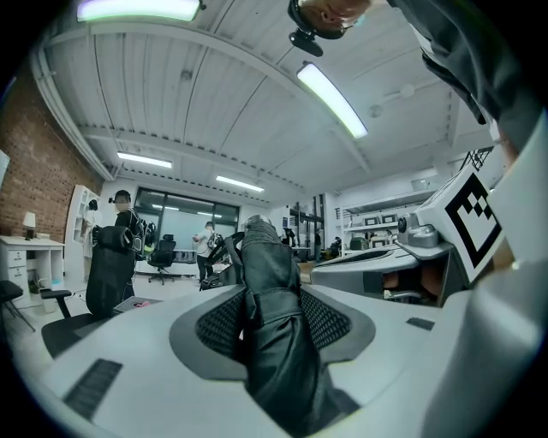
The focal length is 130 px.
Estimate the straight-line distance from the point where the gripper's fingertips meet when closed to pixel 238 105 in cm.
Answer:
219.4

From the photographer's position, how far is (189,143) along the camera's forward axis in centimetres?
205.3

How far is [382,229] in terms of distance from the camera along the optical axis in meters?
2.082

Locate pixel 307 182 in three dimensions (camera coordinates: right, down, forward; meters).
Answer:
(1.013, -1.136, 3.650)

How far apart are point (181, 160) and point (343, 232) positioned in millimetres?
3973

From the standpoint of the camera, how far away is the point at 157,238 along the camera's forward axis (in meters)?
3.174

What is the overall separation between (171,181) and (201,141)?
2.300m

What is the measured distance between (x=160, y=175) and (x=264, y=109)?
368.6cm

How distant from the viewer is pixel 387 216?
186.5 centimetres

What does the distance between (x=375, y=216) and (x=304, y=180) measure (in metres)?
2.109

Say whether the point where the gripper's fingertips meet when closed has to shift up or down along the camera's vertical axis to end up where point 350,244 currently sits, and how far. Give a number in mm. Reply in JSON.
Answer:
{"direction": "down", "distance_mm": 410}

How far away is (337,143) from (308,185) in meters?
1.794

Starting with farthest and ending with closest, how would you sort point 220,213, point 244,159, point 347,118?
point 220,213 → point 244,159 → point 347,118

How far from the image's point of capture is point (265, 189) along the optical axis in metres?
4.236

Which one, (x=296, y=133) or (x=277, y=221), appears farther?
(x=277, y=221)

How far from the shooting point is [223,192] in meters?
4.448

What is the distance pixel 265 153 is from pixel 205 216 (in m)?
3.072

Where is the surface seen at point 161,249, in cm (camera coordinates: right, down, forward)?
(-293.7, 74.2, 274.4)

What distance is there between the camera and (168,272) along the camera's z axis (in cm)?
289.0

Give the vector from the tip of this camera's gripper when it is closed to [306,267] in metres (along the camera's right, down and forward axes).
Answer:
(1.131, 1.555, 4.177)

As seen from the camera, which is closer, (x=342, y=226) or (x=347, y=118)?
(x=347, y=118)

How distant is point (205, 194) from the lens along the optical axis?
13.313 feet

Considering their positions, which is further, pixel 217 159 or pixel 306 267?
pixel 306 267

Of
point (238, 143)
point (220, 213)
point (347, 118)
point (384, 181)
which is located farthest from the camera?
point (384, 181)

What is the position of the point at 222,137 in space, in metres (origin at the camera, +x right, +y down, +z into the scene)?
(-0.923, -1.522, 2.015)

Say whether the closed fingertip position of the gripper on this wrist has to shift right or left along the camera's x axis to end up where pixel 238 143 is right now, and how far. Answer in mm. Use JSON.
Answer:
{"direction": "left", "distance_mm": 667}

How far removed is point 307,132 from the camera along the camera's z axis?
1893 millimetres
